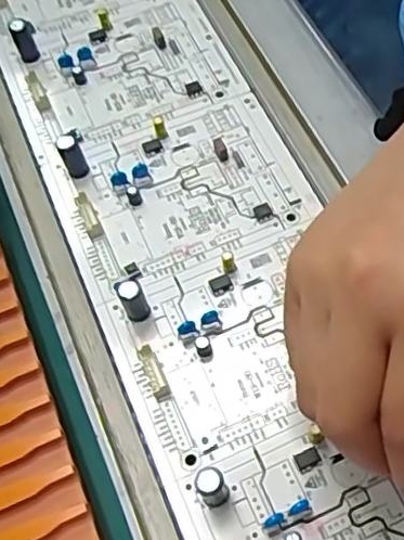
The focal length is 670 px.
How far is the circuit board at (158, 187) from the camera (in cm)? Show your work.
Opposite edges: (48, 190), (315, 192)
Real size ≈ 12.5 cm
Size in the image = √((315 − 48)² + (192 − 190)²) = 267 px
Depth = focal length × real size ÷ size in the image = 670 × 12.5 ÷ 267 = 31.4 cm
